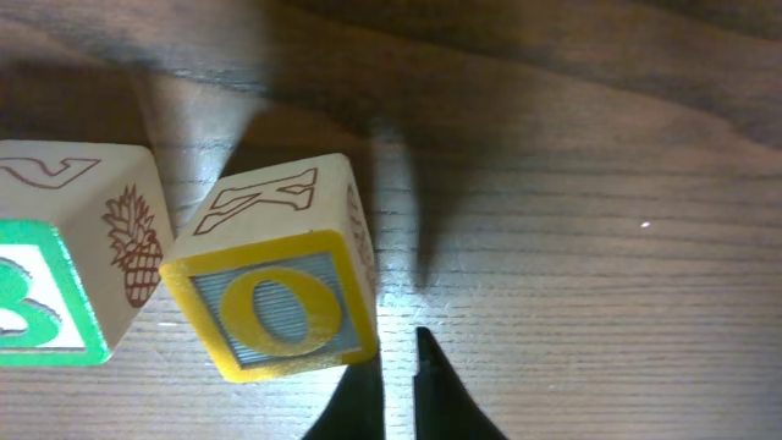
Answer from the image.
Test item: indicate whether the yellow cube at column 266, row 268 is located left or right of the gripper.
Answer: left
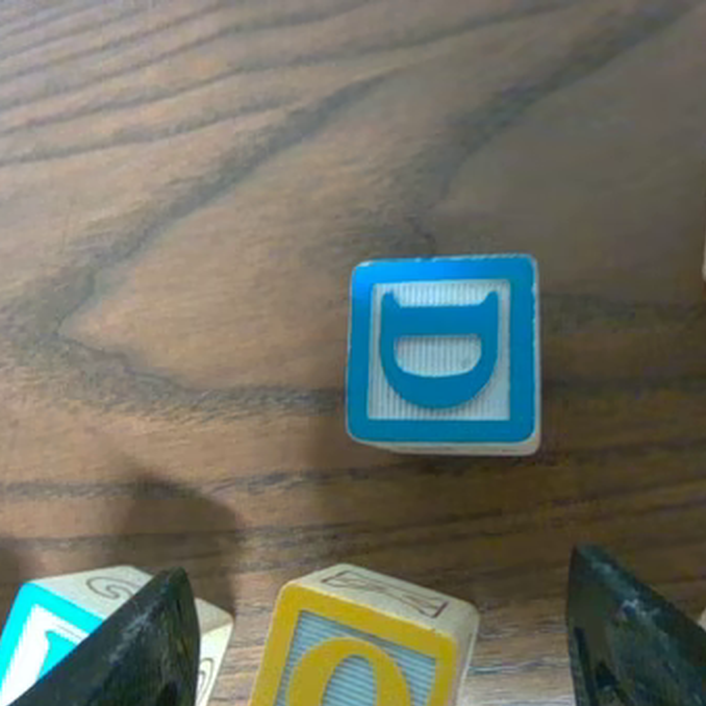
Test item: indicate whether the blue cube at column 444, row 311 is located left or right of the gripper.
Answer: right
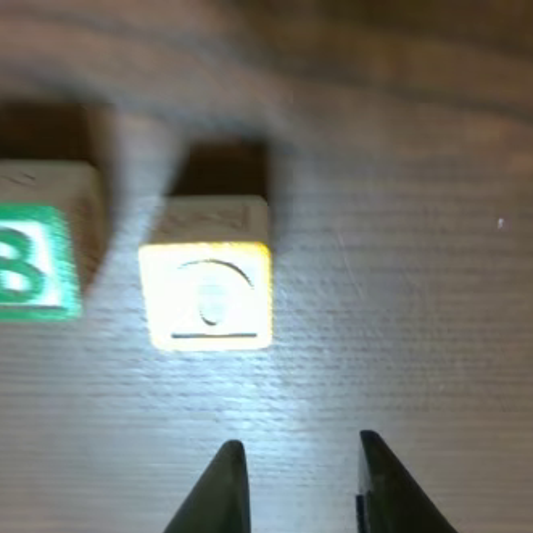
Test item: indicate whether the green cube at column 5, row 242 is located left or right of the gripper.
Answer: left
